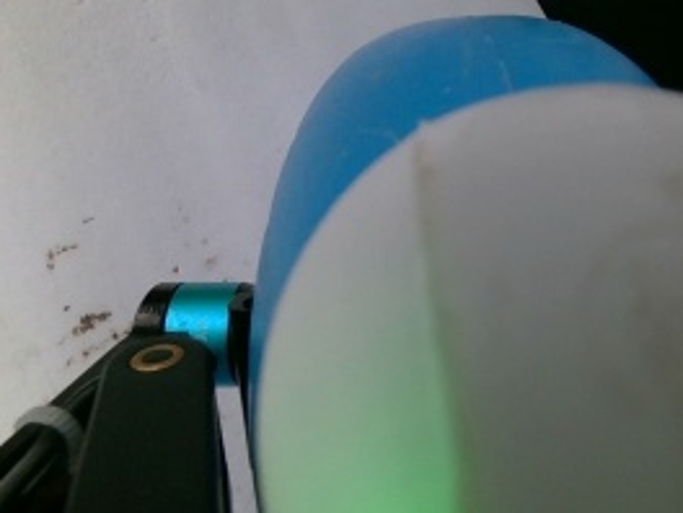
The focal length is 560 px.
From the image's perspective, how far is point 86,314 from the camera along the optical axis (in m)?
0.250

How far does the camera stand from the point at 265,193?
0.823 feet

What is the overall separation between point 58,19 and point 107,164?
0.250ft

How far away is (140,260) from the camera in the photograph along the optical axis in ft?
0.826

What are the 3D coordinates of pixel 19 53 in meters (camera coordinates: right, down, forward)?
(-0.145, -0.093, 0.276)

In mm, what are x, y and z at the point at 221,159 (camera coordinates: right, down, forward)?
(-52, -43, 256)

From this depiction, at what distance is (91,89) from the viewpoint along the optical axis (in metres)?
0.269

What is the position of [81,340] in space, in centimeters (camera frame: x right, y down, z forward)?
(-10.6, 3.5, 24.9)

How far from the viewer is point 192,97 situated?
263 mm

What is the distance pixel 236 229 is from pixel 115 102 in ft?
0.269

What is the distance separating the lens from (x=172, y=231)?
0.252m

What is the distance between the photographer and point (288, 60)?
261 millimetres

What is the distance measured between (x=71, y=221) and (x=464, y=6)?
0.200 metres

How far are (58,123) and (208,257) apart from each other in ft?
0.306

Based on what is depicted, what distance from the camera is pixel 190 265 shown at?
0.249 m

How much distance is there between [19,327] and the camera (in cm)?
25.3

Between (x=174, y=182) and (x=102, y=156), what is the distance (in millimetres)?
35

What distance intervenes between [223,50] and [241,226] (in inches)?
3.29
